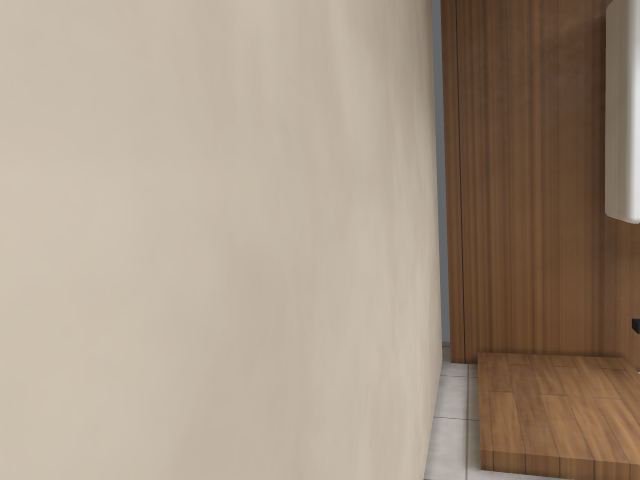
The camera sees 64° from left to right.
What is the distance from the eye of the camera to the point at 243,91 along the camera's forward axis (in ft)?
1.476

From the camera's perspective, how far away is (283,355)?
52.9cm

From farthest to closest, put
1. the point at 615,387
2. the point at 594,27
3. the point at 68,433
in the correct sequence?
the point at 594,27
the point at 615,387
the point at 68,433

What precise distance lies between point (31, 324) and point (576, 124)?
287.6cm

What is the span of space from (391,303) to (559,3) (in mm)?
2186

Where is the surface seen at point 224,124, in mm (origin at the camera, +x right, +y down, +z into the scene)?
(-78, -94, 414)

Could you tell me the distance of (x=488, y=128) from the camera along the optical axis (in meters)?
2.748

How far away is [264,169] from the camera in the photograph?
1.613 feet

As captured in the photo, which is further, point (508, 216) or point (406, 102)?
point (508, 216)

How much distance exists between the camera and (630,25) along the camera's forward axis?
210.7cm

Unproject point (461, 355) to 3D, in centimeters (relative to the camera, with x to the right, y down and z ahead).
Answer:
(82.0, 67.0, 293.9)

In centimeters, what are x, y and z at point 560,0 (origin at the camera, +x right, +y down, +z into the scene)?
(122.3, -121.8, 257.7)

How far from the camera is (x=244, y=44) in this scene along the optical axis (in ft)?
1.490

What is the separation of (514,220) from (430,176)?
2.109ft

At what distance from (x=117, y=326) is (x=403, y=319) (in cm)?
120.0

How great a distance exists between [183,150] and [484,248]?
2678mm

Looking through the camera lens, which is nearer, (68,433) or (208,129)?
(68,433)

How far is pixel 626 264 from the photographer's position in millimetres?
2637

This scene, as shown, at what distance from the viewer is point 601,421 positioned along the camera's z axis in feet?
6.630

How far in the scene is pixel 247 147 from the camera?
1.494ft

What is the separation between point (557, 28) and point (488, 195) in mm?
908

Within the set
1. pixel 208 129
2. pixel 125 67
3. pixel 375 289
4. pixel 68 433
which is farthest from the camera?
pixel 375 289

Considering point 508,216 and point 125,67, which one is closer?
point 125,67
